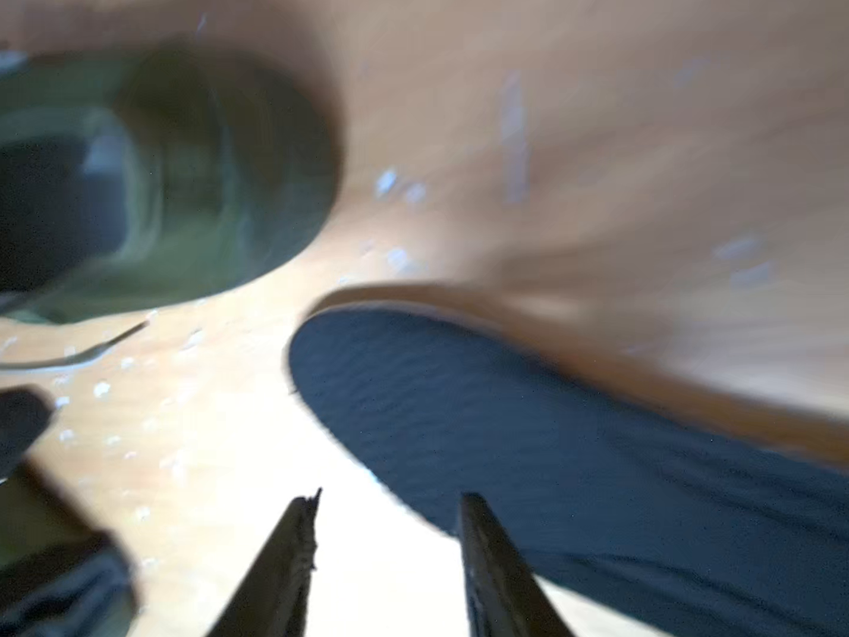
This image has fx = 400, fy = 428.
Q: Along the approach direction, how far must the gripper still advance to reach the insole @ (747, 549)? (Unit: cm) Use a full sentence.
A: To be level with the insole @ (747, 549), the gripper must still advance 0.7 cm.
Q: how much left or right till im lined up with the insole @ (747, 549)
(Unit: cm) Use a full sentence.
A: The side-to-side move that centers the gripper on the insole @ (747, 549) is 10.3 cm to the right.
